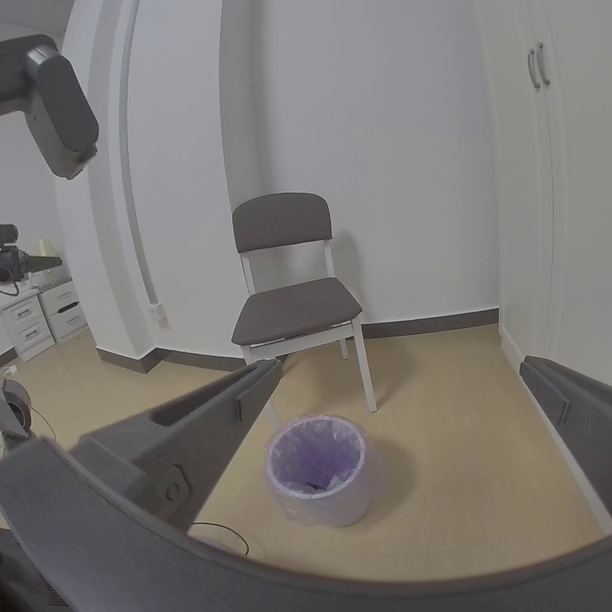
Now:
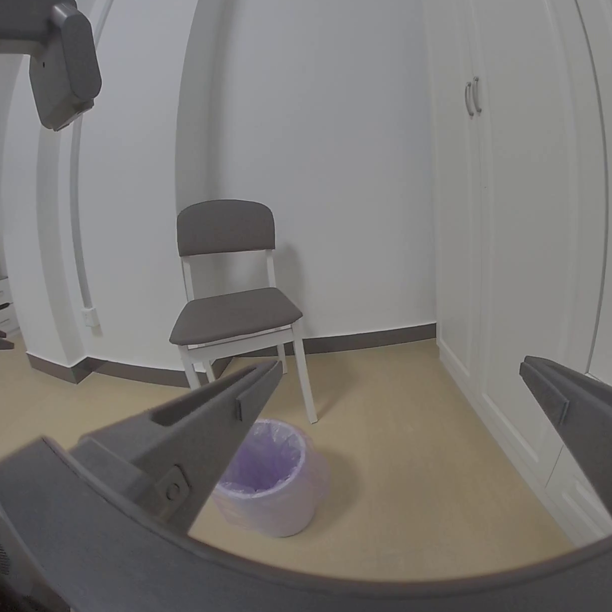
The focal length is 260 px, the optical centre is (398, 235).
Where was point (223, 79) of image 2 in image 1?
[263, 71]
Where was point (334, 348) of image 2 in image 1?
[393, 333]
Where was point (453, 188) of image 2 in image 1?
[519, 170]
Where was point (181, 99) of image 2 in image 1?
[223, 97]
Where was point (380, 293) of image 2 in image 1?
[440, 278]
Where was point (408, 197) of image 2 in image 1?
[468, 177]
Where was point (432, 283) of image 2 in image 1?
[494, 267]
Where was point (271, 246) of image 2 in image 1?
[328, 237]
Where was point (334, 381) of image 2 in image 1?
[394, 367]
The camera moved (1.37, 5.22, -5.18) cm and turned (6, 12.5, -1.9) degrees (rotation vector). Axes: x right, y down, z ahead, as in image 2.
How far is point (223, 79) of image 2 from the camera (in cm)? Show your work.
Same point in image 1: (263, 71)
Lens distortion: too large to triangulate
Estimated depth ≈ 102.0 cm
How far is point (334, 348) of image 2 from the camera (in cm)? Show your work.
Same point in image 1: (393, 333)
Lens distortion: too large to triangulate
Estimated depth ≈ 127.1 cm
